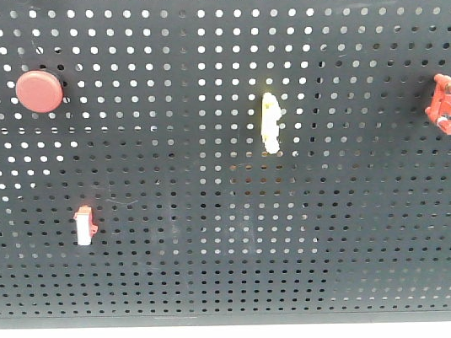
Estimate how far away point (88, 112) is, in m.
0.39
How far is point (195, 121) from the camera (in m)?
0.41
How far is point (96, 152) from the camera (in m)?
0.41
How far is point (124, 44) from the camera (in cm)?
36.7
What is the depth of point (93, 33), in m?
0.36
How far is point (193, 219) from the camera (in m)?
0.46
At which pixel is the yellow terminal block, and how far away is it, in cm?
(270, 129), 36.7 cm
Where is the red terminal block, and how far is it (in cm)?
(445, 105), 37.2 cm
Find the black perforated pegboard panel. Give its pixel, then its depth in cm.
(136, 126), 40.4 cm
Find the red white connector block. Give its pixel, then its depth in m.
(86, 228), 0.437 m
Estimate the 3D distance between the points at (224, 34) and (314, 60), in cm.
8.6
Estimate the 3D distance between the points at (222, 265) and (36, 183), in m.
0.23
